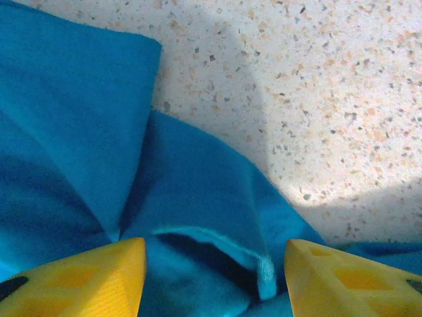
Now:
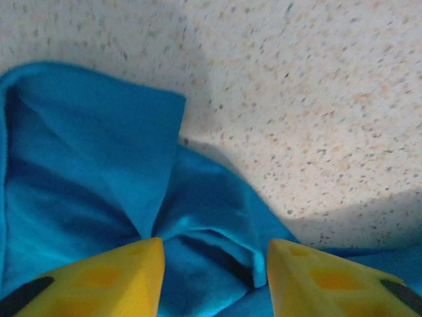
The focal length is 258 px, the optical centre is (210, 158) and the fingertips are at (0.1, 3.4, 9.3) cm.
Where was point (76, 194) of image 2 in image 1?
[14, 178]
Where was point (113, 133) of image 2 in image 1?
[62, 95]
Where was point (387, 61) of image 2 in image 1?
out of view
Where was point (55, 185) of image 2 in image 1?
out of view
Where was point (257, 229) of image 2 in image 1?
[263, 220]
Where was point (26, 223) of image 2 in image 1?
out of view
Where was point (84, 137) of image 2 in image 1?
[23, 101]
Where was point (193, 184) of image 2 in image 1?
[175, 163]
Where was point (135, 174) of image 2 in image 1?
[93, 149]
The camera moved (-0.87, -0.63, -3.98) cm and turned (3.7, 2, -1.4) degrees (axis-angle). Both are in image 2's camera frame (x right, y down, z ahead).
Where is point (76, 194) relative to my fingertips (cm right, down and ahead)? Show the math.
Match in image 1: (14, 178)
Lens distortion: small
Without the rotation = (14, 178) rotated by (-3.7, -2, 1.4) degrees = (-3, 191)
Shift in x = -3 − 76 = -79 px
Pixels from centre = -3 − 210 = -213 px
Depth = (focal length × move right − pixels from centre × move ahead) / shift = (258 × (-0.87) − (-213) × (-3.98)) / (-79) = (-224.46 − 847.74) / (-79) = -1072.2 / (-79) = 13.6 cm
Right of the camera = (x − centre x) × depth / focal length = (76 − 210) × 13.6 / 258 = -7.1 cm
Down from the camera = (y − centre y) × depth / focal length = (194 − 158) × 13.6 / 258 = 1.9 cm
Offset = (right, down, depth) − fingertips = (-7.1, 1.9, 13.6) − (0.1, 3.4, 9.3) = (-7.2, -1.5, 4.3) cm
If I closed now, would that point be between the fingertips? no
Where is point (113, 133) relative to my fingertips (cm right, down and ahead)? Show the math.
Match in image 1: (62, 95)
Lens distortion: small
Without the rotation = (62, 95) rotated by (-3.7, -2, 1.4) degrees = (53, 108)
Shift in x = 53 − 113 = -60 px
Pixels from centre = 53 − 210 = -157 px
Depth = (focal length × move right − pixels from centre × move ahead) / shift = (258 × (-0.87) − (-157) × (-3.98)) / (-60) = (-224.46 − 624.86) / (-60) = -849.32 / (-60) = 14.2 cm
Right of the camera = (x − centre x) × depth / focal length = (113 − 210) × 14.2 / 258 = -5.3 cm
Down from the camera = (y − centre y) × depth / focal length = (133 − 158) × 14.2 / 258 = -1.4 cm
Offset = (right, down, depth) − fingertips = (-5.3, -1.4, 14.2) − (0.1, 3.4, 9.3) = (-5.4, -4.8, 4.9) cm
If I closed now, would that point be between the fingertips? no
